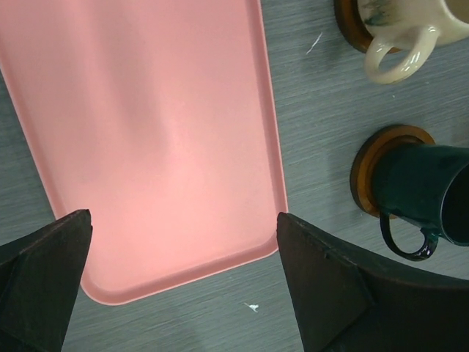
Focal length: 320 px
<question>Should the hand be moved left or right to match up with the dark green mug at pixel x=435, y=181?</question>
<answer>Right.</answer>
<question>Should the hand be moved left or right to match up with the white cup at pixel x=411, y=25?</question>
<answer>Right.</answer>
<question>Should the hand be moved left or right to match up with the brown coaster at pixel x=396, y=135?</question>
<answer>Right.</answer>
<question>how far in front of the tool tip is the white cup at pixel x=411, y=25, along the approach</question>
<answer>16.3 centimeters.</answer>
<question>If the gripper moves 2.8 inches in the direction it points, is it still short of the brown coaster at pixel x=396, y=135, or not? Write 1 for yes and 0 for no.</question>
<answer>1</answer>
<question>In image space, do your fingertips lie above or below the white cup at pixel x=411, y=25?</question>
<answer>Below.</answer>
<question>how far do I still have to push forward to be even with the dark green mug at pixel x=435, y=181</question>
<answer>9.5 centimeters.</answer>
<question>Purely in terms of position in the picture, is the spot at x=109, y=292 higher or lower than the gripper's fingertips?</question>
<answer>Lower.</answer>
